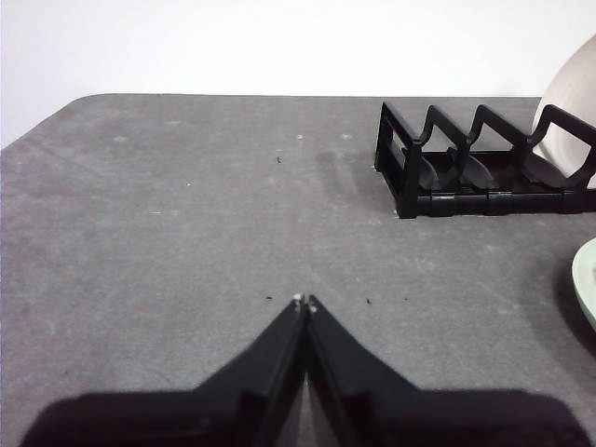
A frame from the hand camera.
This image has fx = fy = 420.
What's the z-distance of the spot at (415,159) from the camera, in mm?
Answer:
371
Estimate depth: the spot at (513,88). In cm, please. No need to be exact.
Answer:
76
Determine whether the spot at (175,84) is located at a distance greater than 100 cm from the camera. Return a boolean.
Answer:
False
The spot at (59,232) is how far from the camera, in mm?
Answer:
369
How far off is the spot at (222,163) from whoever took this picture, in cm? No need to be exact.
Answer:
49
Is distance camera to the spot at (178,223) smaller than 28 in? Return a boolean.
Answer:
True
